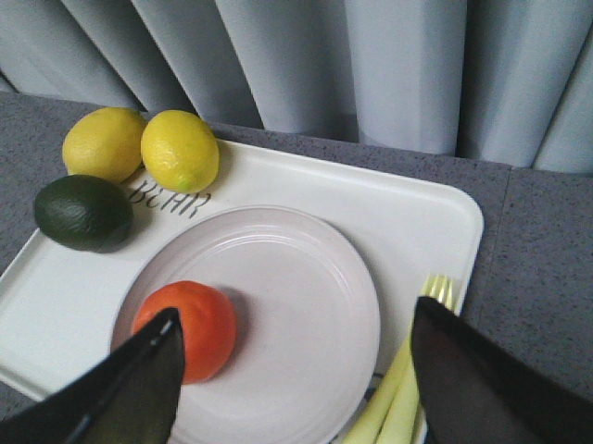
How far does the spot at (334, 294) sit from the spot at (527, 157)?
A. 80 mm B. 188 mm C. 123 mm
Answer:
B. 188 mm
Determine whether the spot at (320, 166) or the spot at (271, 342) is closer to the camera.
A. the spot at (320, 166) B. the spot at (271, 342)
Answer:
B. the spot at (271, 342)
Any idea how far the spot at (320, 166) is from the spot at (271, 342)?
A. 157 mm B. 257 mm
Answer:
A. 157 mm
